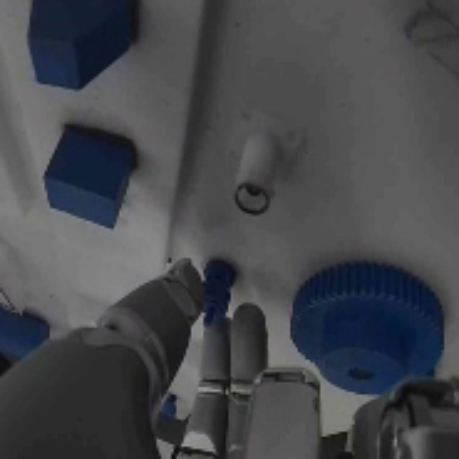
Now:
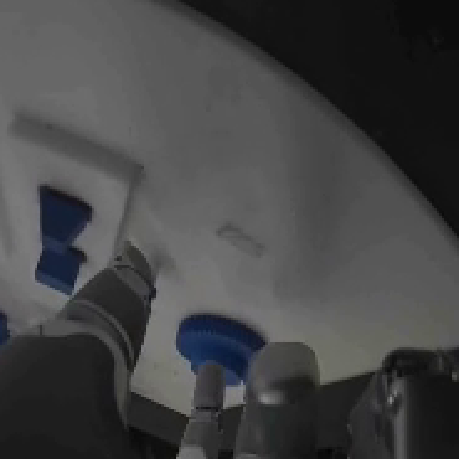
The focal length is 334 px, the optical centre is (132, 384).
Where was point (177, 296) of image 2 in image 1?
[305, 232]
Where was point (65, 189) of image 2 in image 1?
out of view
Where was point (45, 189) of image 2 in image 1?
out of view
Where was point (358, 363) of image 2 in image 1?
out of view
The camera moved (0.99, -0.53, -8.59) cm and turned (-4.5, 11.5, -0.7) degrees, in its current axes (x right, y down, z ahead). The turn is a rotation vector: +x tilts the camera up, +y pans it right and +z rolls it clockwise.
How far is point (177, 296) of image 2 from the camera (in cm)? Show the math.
In image 1: (305, 232)
Lens distortion: too large to triangulate
Depth ≈ 18.4 cm
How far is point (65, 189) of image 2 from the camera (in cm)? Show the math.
In image 1: out of view, so can't triangulate
Depth ≈ 12.3 cm
